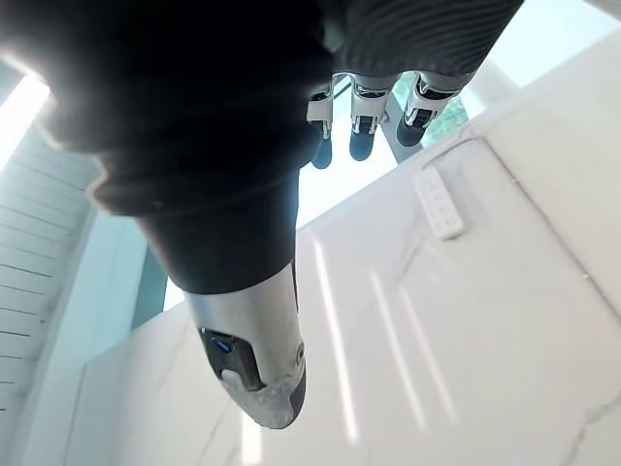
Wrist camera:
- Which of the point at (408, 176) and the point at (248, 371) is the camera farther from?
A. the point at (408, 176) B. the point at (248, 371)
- A. the point at (408, 176)
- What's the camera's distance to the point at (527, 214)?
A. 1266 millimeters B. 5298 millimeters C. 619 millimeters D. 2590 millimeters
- C. 619 millimeters
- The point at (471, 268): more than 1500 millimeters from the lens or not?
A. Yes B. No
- B. No
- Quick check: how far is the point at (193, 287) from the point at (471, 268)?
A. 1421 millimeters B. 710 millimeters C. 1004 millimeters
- B. 710 millimeters
